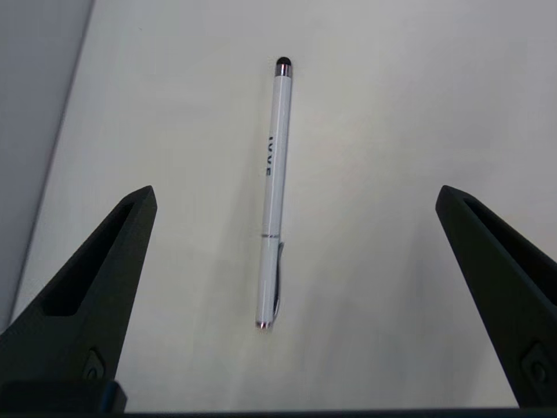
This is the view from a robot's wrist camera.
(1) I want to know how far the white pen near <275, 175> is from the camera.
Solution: 7.7 inches.
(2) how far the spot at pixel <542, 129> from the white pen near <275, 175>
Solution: 5.0 inches.
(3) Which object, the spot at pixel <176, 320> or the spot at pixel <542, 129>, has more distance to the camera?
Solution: The spot at pixel <176, 320>.
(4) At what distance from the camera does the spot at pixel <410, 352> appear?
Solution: 7.3 inches.
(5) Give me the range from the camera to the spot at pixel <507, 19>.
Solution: 7.0 inches.
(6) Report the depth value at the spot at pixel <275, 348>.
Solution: 7.8 inches.
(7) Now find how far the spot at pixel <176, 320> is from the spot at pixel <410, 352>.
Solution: 5.0 inches.
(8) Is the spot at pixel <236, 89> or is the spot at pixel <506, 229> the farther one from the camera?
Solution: The spot at pixel <236, 89>.
